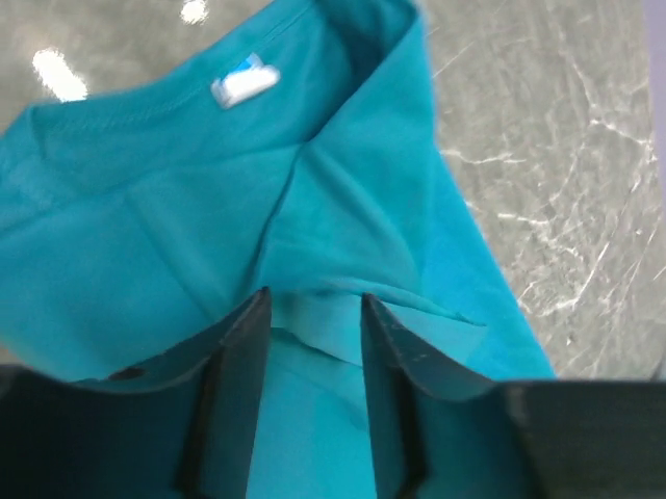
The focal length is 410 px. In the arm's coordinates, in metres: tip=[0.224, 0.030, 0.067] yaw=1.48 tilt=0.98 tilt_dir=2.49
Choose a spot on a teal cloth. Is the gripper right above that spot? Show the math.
Teal cloth: at (156, 203)
Where the gripper would land: (247, 279)
Error right in the picture ≈ -0.039 m
Error up in the picture ≈ 0.035 m
Picture right, in the arm's axes = (cos(yaw), sin(yaw)) = (cos(1.48), sin(1.48)) = (0.091, 0.996)
Picture up, in the arm's axes = (-sin(yaw), cos(yaw)) = (-0.996, 0.091)
Move = error right × picture right + error up × picture up = -0.039 × (0.091, 0.996) + 0.035 × (-0.996, 0.091) = (-0.038, -0.036) m
Target = tip + move = (0.224, 0.030) + (-0.038, -0.036) = (0.186, -0.006) m
Length of the move = √((-0.038)² + (-0.036)²) = 0.052 m
Lined up (within 0.02 m)? 0.052 ≥ 0.02, so no
